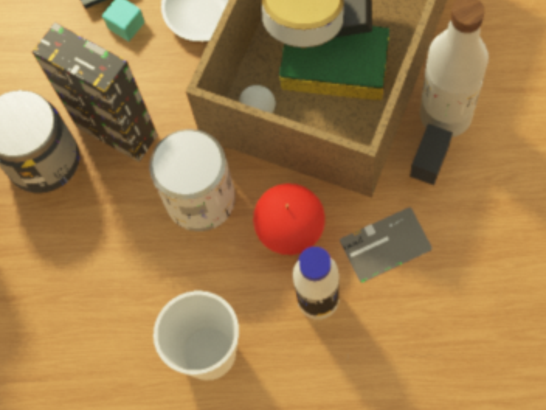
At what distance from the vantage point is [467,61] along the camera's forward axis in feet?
3.35

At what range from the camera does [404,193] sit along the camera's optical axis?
1.16 m

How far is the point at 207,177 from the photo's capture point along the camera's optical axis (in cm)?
105.9

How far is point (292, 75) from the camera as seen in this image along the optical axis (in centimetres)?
116.7

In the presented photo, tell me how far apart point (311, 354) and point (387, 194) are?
192 mm

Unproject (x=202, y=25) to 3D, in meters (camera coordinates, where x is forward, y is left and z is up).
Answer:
(1.234, 0.080, 0.204)

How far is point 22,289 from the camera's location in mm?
1149

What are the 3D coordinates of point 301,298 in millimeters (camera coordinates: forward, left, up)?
(1059, -28, -92)

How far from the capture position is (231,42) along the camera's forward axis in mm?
1151

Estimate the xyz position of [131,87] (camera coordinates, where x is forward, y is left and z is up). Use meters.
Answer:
(1.067, 0.138, 0.114)

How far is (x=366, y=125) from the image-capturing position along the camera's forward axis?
46.56 inches

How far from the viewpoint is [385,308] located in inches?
43.95

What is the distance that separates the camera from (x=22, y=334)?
1.13 metres
